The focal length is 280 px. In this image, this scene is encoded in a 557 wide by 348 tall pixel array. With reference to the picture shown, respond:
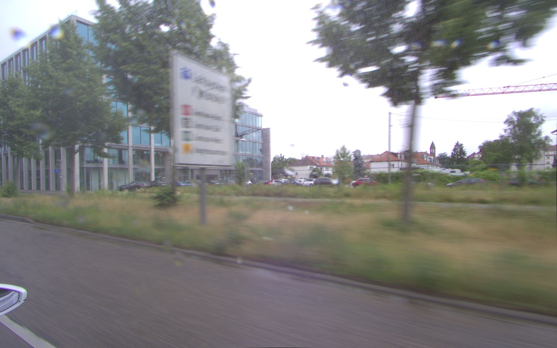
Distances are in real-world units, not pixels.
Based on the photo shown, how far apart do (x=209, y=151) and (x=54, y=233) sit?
5.05 m

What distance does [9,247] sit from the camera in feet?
21.8

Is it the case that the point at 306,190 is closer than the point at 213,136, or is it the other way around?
the point at 213,136

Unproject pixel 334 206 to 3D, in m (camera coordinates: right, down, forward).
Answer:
(2.47, 1.16, 12.59)

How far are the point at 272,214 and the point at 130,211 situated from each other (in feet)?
18.5

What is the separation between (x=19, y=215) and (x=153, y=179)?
136ft

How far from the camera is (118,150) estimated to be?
159 ft

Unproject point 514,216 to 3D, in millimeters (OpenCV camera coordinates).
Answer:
(7489, 1146, 9063)

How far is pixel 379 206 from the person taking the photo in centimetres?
1126

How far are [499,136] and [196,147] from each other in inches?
2244

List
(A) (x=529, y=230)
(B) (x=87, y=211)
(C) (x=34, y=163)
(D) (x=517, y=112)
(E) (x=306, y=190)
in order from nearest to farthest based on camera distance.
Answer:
(A) (x=529, y=230) < (B) (x=87, y=211) < (E) (x=306, y=190) < (D) (x=517, y=112) < (C) (x=34, y=163)

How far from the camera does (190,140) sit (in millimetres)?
8030

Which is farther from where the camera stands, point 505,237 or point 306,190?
point 306,190

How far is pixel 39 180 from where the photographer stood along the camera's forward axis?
177 feet

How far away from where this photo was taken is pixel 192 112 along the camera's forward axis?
26.5 ft

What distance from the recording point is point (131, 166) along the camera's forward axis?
158 feet

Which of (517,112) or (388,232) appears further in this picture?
(517,112)

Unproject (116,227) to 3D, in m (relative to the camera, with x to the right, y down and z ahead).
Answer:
(-4.67, 1.34, 8.18)

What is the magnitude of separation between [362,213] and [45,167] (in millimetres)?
57314

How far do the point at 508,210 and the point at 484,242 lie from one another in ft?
15.3

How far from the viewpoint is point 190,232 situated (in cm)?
727

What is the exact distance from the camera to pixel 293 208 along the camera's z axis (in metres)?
12.8

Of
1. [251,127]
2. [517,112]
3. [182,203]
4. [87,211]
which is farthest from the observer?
[251,127]
